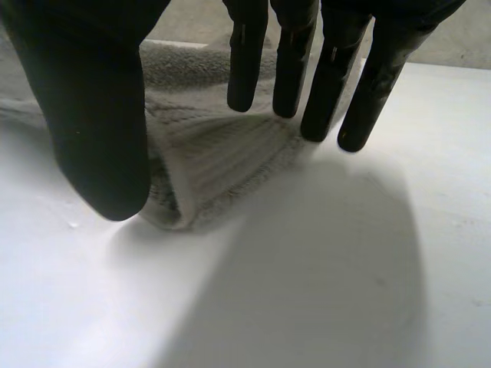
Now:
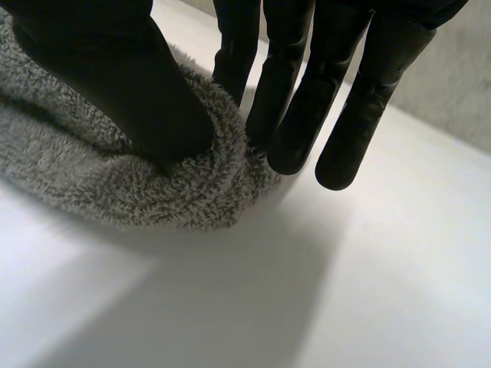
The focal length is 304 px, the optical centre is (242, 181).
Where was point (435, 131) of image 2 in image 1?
[452, 69]
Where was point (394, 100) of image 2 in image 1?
hidden
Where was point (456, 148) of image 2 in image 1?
[484, 77]
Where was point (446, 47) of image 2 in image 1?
out of view
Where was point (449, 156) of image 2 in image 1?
[483, 88]
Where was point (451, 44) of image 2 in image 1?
out of view
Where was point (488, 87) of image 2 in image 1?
out of view
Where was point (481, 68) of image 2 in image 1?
out of view
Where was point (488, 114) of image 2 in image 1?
out of view
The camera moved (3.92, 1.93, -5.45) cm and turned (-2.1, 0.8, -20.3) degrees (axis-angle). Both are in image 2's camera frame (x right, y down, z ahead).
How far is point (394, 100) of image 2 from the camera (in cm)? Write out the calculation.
Same point in image 1: hidden, so can't triangulate
Depth by eye ≈ 62.9 cm
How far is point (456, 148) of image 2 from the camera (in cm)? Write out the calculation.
Same point in image 1: (484, 77)
Lens distortion: small
Without the rotation = (484, 77) rotated by (2.1, -0.8, 20.3) degrees = (502, 156)
Shift in x = 502 - 456 = 46 px
Pixels from centre = 502 - 242 = 260 px
Depth = (focal length * move right - pixels from centre * move ahead) / shift = (304 * 3.92 - 260 * (-5.45)) / 46 = (1191.68 - (-1417)) / 46 = 2608.68 / 46 = 56.7 cm
